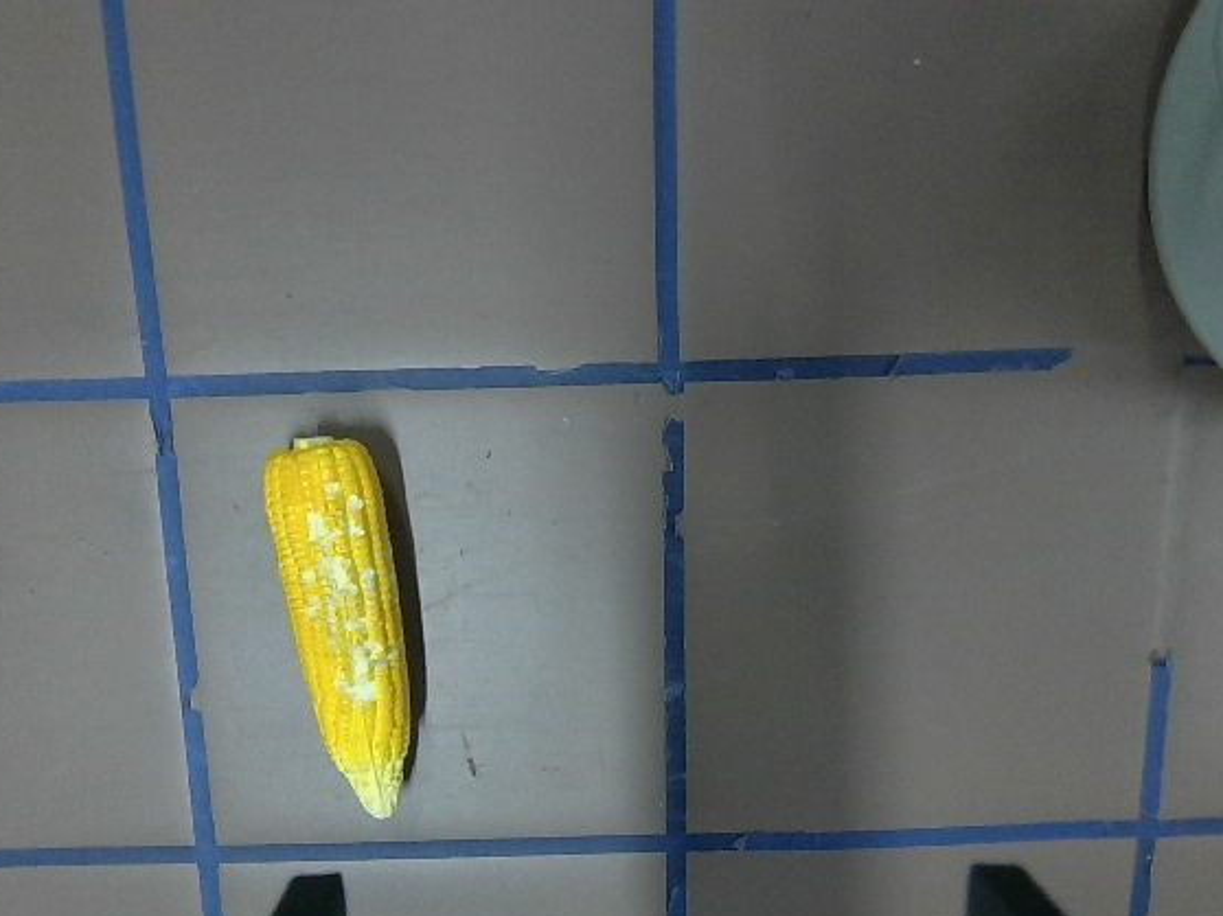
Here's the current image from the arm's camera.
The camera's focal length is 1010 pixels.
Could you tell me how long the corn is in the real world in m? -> 0.187 m.
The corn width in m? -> 0.049 m.
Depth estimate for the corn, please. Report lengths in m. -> 0.448 m.
